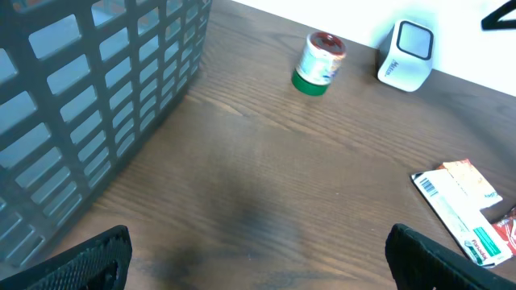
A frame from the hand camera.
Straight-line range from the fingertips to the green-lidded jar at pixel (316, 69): 35.9 centimetres.
